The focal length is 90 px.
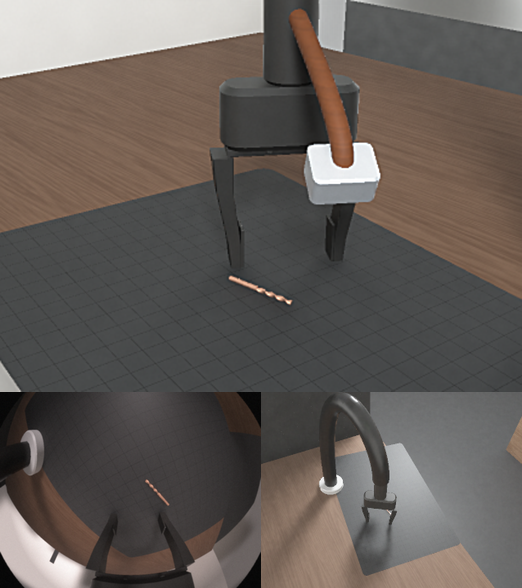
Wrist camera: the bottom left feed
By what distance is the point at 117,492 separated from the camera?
128mm

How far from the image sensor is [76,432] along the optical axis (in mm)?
87

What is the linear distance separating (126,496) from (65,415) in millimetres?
157

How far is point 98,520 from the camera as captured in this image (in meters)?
0.16

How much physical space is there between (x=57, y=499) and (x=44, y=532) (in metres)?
0.28

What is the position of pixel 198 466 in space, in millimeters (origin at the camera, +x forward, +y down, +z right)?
(106, -36, 102)

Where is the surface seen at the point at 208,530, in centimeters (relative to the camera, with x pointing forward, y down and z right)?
(18.9, 12.9, 25.0)

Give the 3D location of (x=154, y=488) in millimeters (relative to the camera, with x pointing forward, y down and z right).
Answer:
(122, -2, 33)

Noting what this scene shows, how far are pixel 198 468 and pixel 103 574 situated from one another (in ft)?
0.60

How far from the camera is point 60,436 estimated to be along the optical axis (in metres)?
0.09

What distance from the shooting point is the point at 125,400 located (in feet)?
0.23

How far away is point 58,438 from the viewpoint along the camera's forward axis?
8.8 centimetres

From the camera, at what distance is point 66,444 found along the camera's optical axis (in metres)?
0.09

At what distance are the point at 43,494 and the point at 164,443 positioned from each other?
0.832ft

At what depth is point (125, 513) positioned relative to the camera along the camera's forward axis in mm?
147

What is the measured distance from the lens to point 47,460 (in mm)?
102

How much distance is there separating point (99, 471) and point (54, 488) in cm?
10.5
